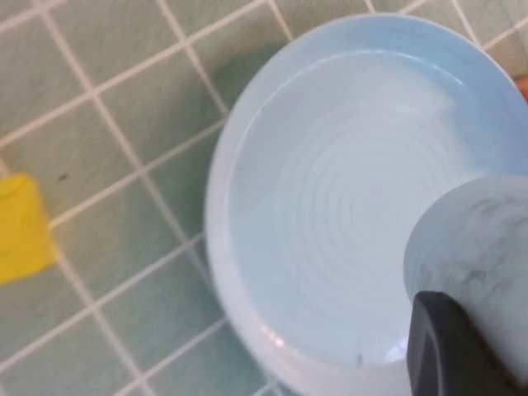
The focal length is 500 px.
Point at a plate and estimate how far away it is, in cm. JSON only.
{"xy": [330, 181], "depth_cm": 25.0}
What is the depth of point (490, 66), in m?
0.266
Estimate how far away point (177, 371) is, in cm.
22.9
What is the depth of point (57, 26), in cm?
21.7
